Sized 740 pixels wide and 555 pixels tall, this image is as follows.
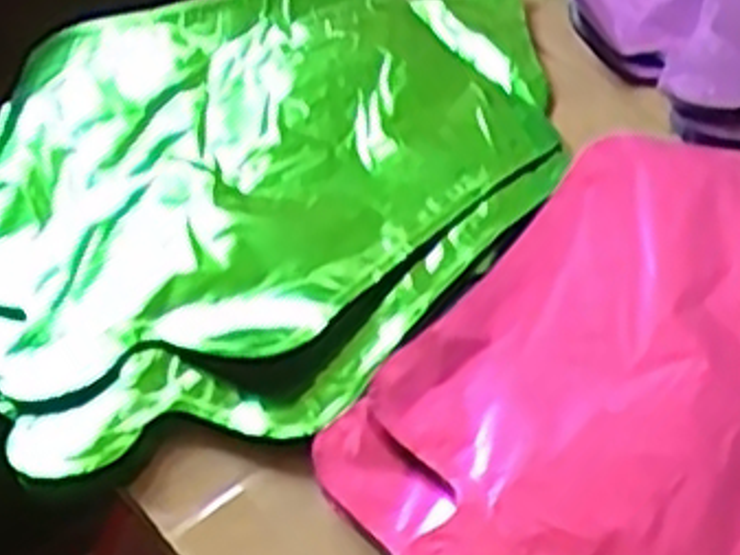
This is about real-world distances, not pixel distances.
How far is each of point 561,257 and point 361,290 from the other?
0.237ft

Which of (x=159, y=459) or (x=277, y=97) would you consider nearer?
(x=159, y=459)

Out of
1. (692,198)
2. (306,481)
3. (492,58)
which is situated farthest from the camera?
(492,58)

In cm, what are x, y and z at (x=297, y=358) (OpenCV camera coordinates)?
(-2.4, 2.7, 42.2)

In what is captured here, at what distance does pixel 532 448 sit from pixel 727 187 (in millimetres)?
145

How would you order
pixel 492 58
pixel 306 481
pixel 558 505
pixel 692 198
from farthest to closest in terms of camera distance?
pixel 492 58, pixel 692 198, pixel 306 481, pixel 558 505

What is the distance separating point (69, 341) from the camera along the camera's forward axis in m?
0.456

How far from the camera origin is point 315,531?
0.381 m

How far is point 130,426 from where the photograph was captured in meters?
0.412

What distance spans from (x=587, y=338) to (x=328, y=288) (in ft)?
0.314

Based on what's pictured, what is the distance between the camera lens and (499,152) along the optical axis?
487mm

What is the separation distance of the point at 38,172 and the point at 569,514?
0.287 meters

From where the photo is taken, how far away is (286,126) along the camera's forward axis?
0.525m

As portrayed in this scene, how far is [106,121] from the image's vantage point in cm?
54.2

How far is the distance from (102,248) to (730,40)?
276 millimetres

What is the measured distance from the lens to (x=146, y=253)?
475 mm

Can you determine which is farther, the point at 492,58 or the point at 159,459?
the point at 492,58

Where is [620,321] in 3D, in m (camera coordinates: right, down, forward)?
(0.084, 0.015, 0.410)

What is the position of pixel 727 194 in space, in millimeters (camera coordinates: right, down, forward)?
(133, -31, 450)

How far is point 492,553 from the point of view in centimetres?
34.9

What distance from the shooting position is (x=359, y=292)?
44.2 centimetres

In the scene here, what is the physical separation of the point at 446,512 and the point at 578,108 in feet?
0.707

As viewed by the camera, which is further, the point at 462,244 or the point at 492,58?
the point at 492,58
